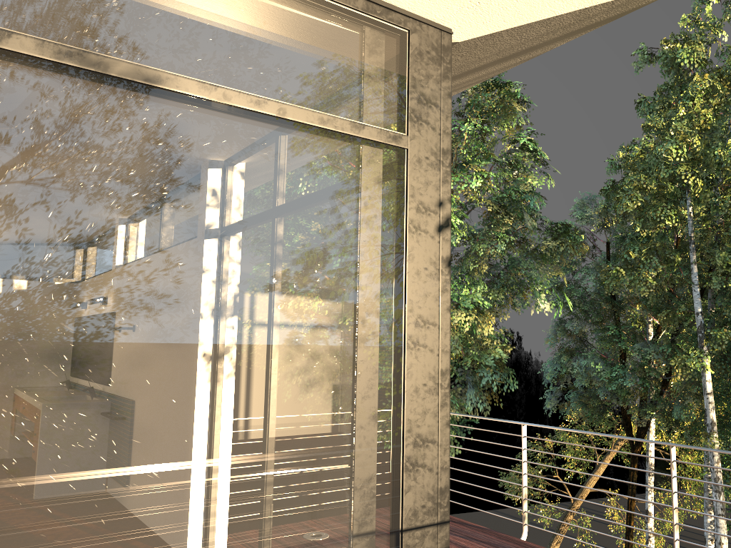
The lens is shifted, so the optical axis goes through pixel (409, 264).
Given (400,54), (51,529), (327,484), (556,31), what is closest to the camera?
(51,529)

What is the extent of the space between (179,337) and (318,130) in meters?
0.78

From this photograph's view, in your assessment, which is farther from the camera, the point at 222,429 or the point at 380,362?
the point at 380,362

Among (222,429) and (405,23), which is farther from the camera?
(405,23)

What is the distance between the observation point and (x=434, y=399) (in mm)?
2200

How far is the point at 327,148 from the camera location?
80.4 inches

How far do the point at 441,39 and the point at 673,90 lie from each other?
1398cm

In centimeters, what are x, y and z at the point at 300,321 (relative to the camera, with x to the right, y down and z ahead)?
(-33, 17, 193)

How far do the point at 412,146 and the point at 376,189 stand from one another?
230 millimetres

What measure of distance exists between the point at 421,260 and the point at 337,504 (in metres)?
0.85

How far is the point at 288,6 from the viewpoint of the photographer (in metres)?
2.01

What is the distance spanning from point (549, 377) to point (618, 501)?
43624 millimetres

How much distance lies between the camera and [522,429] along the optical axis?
4.37m

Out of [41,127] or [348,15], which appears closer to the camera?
[41,127]

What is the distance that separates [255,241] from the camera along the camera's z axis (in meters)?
1.86

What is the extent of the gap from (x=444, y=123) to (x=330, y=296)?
82 centimetres

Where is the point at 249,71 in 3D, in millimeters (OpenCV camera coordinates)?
(-483, -582, 1904)

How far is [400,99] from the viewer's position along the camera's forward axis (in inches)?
88.5

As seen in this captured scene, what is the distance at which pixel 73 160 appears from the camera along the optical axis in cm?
159

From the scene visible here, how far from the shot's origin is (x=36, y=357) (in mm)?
1501

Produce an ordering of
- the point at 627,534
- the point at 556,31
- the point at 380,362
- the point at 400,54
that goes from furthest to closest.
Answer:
1. the point at 627,534
2. the point at 556,31
3. the point at 400,54
4. the point at 380,362

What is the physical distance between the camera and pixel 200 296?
1.75 m

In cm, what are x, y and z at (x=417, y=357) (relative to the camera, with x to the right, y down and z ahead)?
(3, 32, 218)
